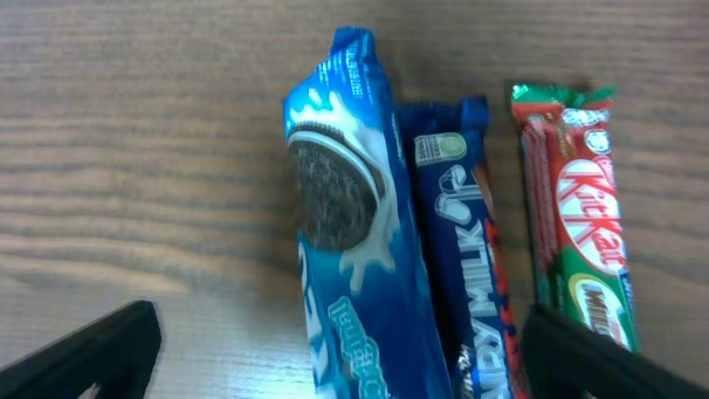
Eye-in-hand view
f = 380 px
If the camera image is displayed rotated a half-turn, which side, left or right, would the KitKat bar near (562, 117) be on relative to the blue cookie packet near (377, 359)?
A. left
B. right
A
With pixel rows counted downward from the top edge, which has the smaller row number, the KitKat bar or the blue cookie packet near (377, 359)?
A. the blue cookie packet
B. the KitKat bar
B
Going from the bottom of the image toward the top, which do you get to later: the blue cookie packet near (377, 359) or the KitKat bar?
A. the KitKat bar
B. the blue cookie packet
A
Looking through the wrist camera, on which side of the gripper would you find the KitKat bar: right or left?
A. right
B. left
A
